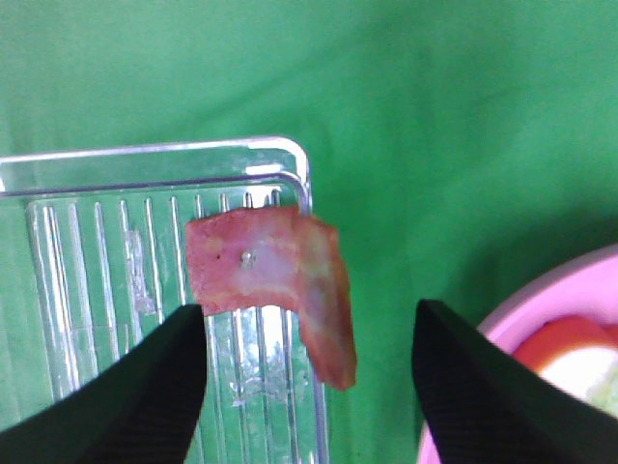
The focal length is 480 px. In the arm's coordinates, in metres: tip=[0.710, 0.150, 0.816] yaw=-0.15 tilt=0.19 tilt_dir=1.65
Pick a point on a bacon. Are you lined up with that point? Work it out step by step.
Bacon: at (270, 275)
Going straight down, the gripper lands at: (307, 326)
Gap right in the image ~ -0.018 m
Gap up in the image ~ -0.011 m (as if seen from straight overhead; perspective puts the point's pixel above the landing spot)
Image right, in the arm's axes = (cos(yaw), sin(yaw)) = (cos(-0.15), sin(-0.15)) = (0.989, -0.149)
Image up, in the arm's axes = (-sin(yaw), cos(yaw)) = (0.149, 0.989)
Move = gap right * image right + gap up * image up = -0.018 * (0.989, -0.149) + (-0.011) * (0.149, 0.989) = (-0.019, -0.008) m
Target = tip + move = (0.710, 0.150) + (-0.019, -0.008) = (0.691, 0.142) m
Distance to move = sqrt((-0.019)**2 + (-0.008)**2) = 0.021 m
Lined up (within 0.02 m)? 0.021 >= 0.02, so no
